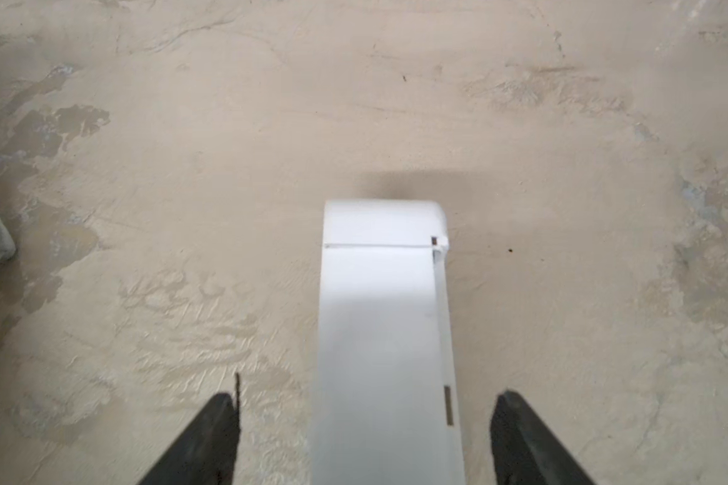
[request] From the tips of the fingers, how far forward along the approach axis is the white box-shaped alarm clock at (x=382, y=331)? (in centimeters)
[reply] 3.9
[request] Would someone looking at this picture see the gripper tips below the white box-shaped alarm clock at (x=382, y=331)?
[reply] yes
